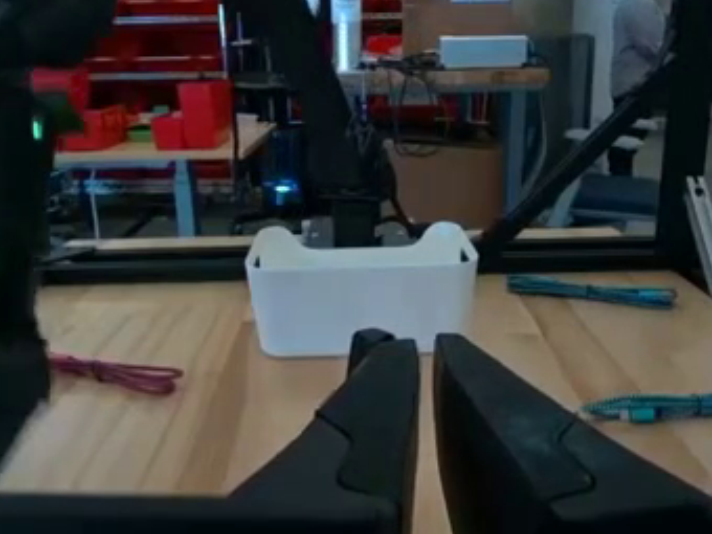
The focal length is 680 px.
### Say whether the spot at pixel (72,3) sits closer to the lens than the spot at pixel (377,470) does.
no

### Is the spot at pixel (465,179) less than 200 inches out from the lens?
yes

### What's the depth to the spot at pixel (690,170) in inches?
29.2 inches

